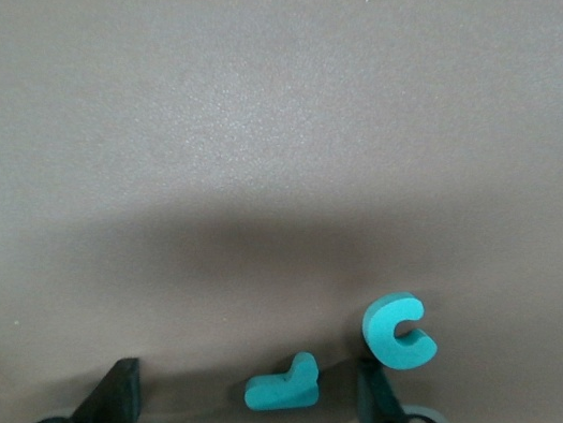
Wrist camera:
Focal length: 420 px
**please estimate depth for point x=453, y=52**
Roughly 140 mm

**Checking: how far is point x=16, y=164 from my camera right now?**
Roughly 137 mm

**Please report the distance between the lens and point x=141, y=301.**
Roughly 141 mm

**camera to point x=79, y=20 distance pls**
Roughly 135 mm

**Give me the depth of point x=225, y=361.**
Roughly 143 mm

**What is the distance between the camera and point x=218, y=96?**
Roughly 138 mm

